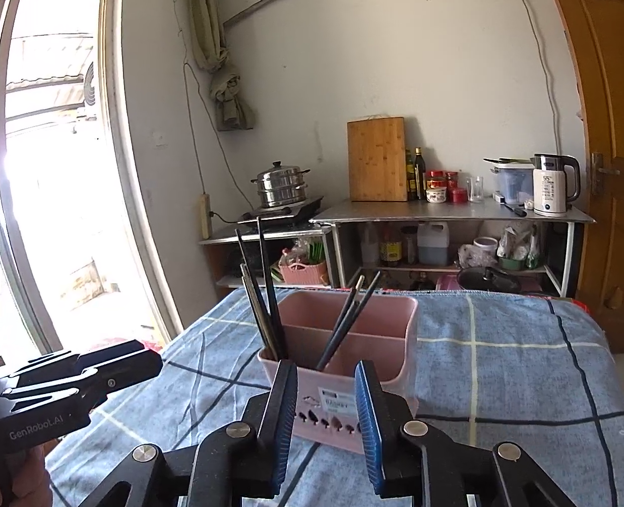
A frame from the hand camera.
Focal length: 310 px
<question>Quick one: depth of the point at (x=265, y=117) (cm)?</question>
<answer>172 centimetres</answer>
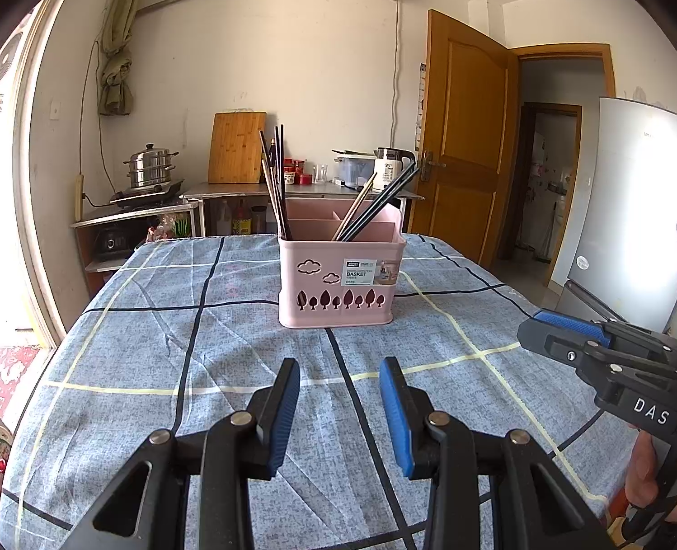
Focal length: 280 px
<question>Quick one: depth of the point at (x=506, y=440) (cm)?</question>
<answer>6 centimetres</answer>
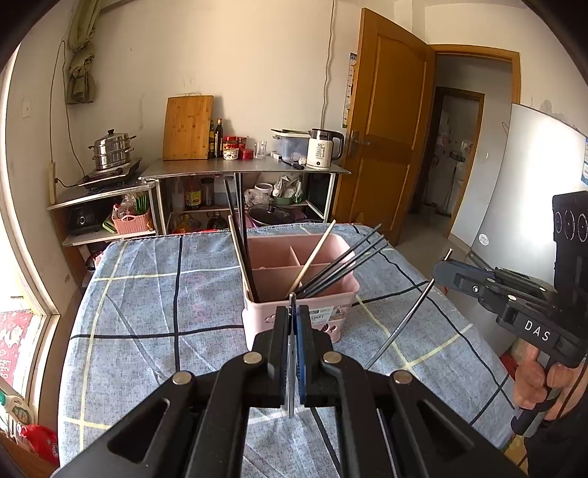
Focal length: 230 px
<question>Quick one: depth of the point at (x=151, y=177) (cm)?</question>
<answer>94 centimetres</answer>
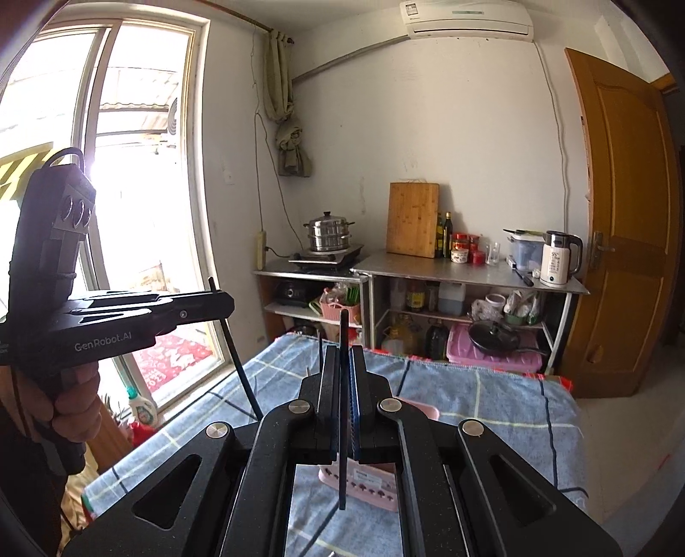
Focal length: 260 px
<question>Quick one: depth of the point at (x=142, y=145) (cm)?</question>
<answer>204 centimetres</answer>
